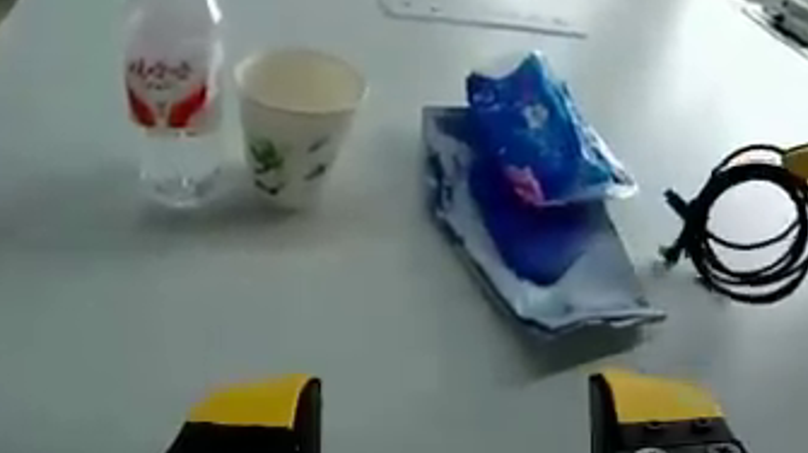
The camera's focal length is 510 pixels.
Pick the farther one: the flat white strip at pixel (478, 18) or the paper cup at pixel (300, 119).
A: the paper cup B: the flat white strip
B
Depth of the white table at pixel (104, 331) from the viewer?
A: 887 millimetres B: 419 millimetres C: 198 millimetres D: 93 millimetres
C
